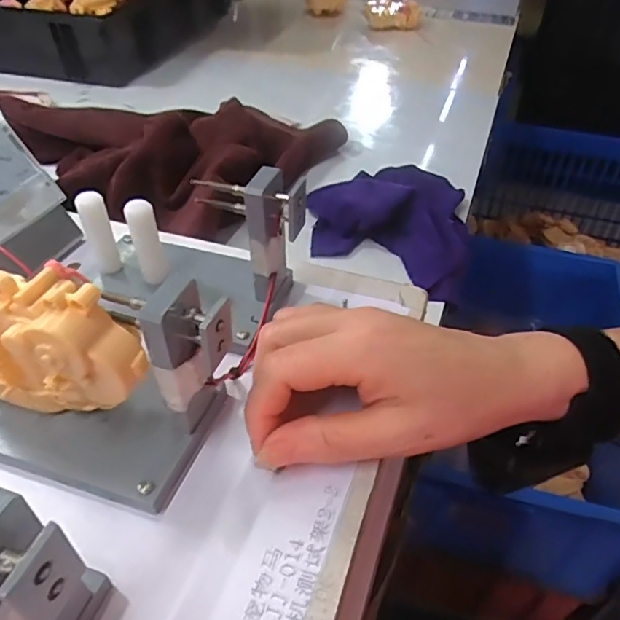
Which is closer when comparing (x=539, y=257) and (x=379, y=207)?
(x=379, y=207)

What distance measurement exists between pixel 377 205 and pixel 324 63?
670mm

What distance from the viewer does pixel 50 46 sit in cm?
74.5

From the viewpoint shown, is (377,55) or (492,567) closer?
(492,567)

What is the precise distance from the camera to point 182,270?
34.3cm

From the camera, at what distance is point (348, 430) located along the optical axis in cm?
23.8

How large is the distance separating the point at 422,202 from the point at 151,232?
0.853ft

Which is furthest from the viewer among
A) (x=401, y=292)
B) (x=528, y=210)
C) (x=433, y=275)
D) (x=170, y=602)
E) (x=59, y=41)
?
(x=528, y=210)

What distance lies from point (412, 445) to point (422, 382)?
30 millimetres

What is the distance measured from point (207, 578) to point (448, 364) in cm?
13.1

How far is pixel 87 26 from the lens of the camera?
0.721m

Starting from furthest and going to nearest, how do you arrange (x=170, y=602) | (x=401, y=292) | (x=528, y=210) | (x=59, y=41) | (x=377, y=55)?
1. (x=528, y=210)
2. (x=377, y=55)
3. (x=59, y=41)
4. (x=401, y=292)
5. (x=170, y=602)

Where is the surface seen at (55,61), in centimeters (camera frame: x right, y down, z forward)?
(-34.7, -33.9, 75.8)

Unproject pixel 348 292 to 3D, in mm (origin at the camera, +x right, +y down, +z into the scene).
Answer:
(25, -11, 344)

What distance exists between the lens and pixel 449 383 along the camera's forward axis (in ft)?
0.771

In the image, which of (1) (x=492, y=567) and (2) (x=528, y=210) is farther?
(2) (x=528, y=210)

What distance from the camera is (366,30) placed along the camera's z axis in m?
0.986

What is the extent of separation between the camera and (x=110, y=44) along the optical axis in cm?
73.6

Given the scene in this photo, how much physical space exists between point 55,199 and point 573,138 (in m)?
1.524

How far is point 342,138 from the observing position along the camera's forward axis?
0.634m

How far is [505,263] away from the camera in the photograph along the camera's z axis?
1035 mm

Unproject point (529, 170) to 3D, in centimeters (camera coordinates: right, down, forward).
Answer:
(65.0, -41.4, 158.9)

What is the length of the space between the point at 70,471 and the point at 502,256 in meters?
0.936
